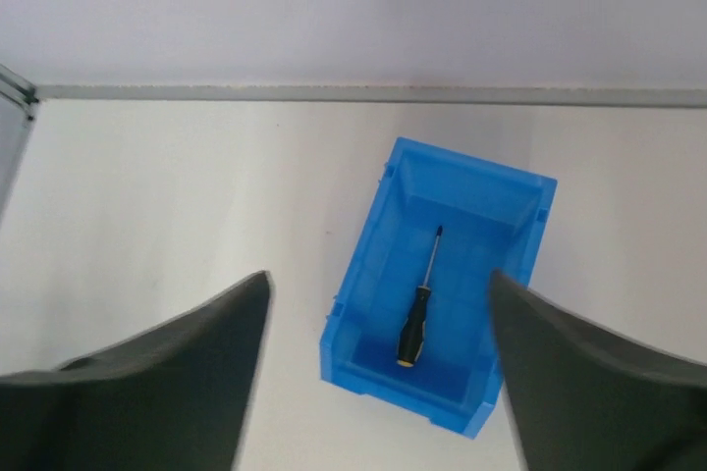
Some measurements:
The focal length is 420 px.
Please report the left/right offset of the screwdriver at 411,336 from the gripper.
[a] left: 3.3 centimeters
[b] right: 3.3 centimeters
[b]
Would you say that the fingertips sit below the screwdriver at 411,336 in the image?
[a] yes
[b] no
[b]
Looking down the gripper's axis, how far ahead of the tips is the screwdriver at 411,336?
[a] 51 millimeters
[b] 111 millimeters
[b]
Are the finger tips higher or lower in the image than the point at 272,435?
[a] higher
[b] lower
[a]
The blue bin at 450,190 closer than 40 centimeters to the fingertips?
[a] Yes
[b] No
[a]
